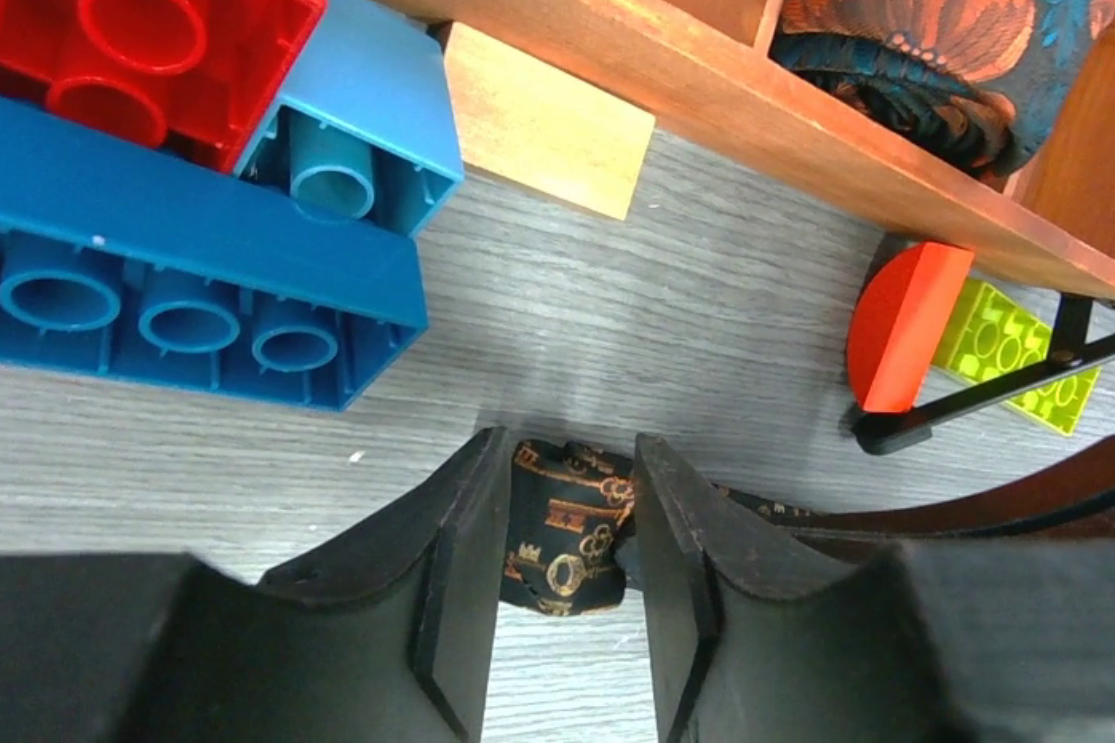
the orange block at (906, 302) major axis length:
5.4 cm
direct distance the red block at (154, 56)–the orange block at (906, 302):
19.4 cm
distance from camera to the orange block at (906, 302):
20.5 cm
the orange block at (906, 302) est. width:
2.8 cm
